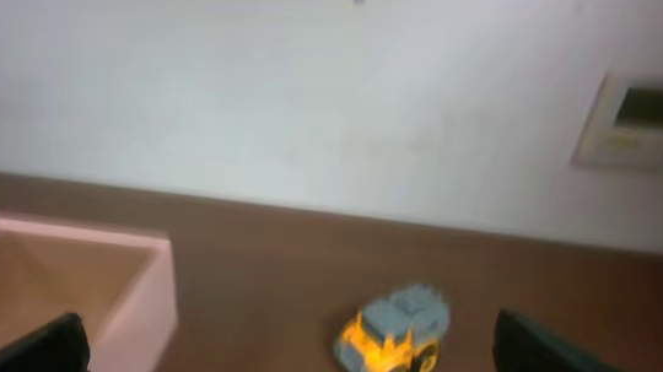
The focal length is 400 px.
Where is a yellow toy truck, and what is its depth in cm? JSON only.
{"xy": [388, 343], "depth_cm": 33.3}
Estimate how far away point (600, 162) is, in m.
0.557
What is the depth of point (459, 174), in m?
0.604
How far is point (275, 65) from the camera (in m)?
0.576
